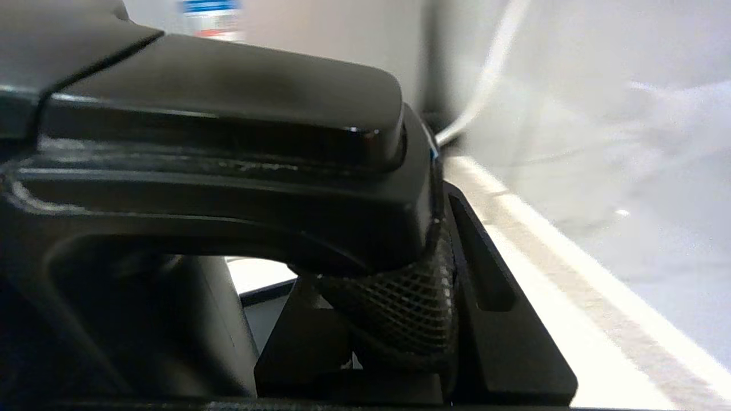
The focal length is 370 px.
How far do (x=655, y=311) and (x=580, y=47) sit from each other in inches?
9.21

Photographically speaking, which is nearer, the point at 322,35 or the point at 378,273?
the point at 378,273

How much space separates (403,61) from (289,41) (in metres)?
0.143

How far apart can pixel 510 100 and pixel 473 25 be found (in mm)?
99

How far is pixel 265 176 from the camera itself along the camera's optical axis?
5.5 centimetres

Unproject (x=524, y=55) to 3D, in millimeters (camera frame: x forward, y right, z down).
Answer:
(368, 159, -156)

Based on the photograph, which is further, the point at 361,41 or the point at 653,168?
the point at 361,41

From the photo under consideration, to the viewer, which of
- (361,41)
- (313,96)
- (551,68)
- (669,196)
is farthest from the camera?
(361,41)

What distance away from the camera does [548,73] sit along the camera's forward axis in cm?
34.9

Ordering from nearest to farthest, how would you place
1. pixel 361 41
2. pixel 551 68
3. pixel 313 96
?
pixel 313 96 < pixel 551 68 < pixel 361 41

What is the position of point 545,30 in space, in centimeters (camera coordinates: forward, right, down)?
(33.8, 16.6, -16.6)

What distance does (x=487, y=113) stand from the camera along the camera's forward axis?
443 mm

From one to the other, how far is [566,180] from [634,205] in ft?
0.232

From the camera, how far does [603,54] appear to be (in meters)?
0.295

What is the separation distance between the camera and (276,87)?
0.061m

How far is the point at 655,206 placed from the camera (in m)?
0.291

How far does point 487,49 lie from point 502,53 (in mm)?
23

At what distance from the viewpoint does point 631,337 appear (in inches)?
12.38

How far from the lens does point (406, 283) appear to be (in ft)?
0.204

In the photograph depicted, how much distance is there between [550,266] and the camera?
392 millimetres

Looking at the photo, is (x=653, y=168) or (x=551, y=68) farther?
(x=551, y=68)

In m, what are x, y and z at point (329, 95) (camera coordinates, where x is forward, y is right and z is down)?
(0.062, -0.006, -0.019)

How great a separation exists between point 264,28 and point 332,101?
1.221 feet
